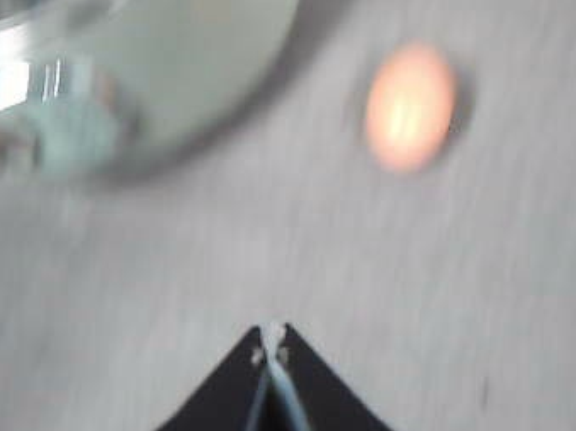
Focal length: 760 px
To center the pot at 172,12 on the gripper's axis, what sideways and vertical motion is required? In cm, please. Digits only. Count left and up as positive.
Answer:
[4.3, 2.7]
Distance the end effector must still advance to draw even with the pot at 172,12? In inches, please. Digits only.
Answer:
8.9
